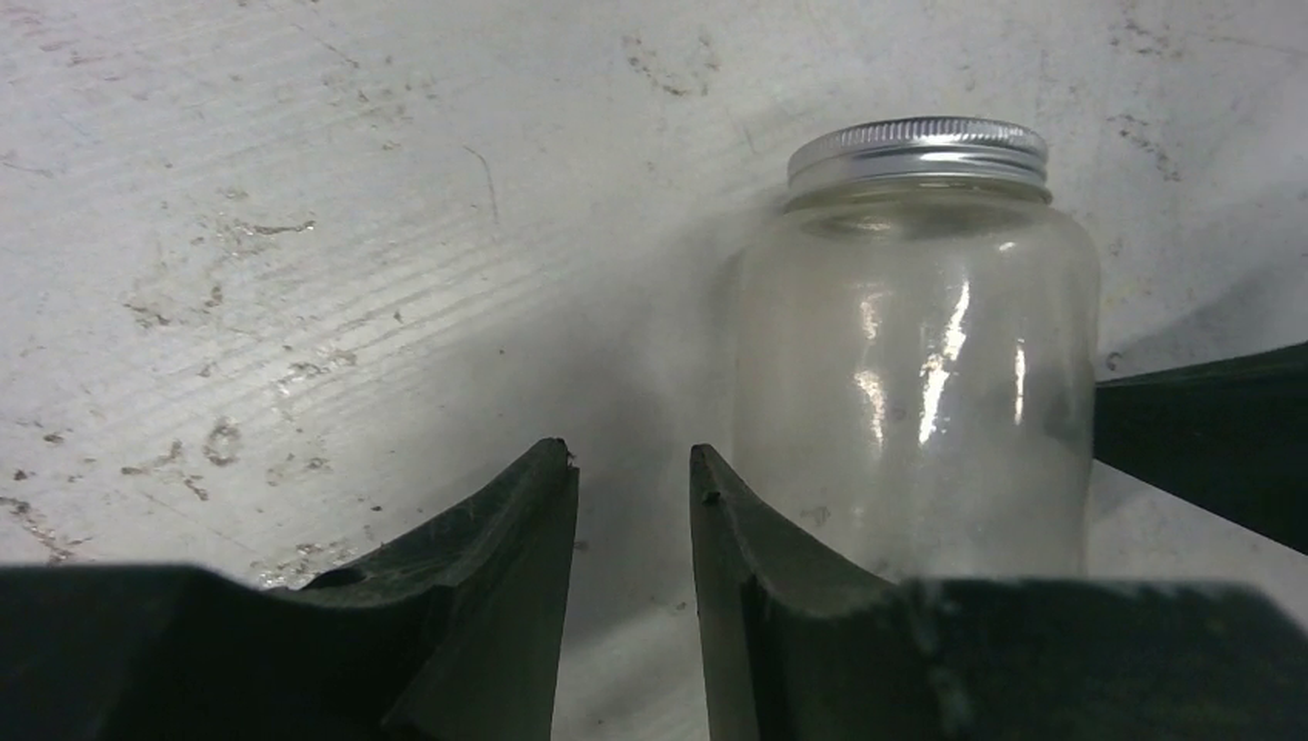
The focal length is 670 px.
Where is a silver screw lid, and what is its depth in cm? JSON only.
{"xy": [941, 145], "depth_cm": 12.5}
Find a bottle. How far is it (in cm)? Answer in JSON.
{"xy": [964, 317], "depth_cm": 13.6}
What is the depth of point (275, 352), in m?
0.149
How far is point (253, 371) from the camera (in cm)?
14.8
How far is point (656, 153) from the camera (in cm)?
16.9
